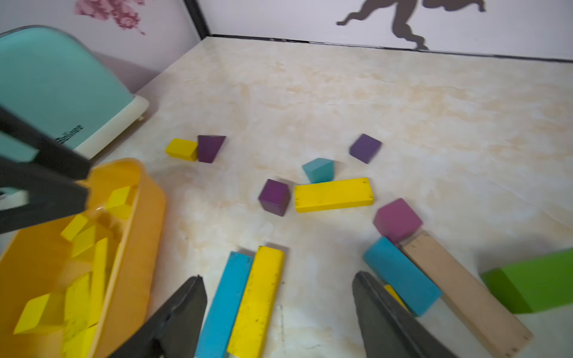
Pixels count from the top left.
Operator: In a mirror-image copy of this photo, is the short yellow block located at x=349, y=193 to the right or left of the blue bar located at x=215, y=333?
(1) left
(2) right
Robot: 1
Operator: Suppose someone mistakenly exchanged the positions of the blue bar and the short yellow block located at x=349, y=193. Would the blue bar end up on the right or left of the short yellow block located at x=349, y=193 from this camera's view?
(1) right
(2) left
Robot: 1
